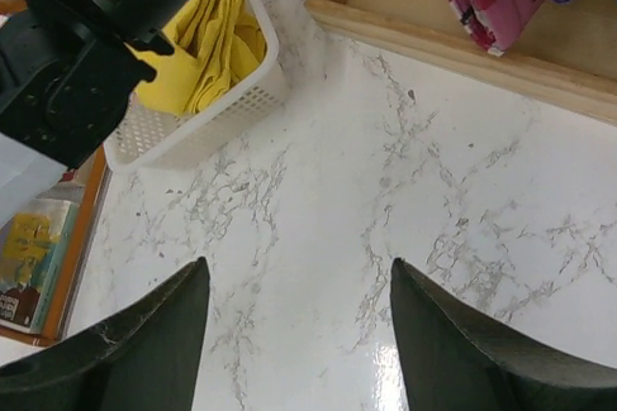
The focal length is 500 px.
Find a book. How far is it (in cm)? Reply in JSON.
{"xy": [15, 304], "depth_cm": 72.4}
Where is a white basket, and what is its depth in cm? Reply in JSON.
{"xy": [184, 141], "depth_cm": 58.5}
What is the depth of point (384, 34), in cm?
55.8
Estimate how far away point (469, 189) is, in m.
0.497
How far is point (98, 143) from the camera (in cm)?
28.7
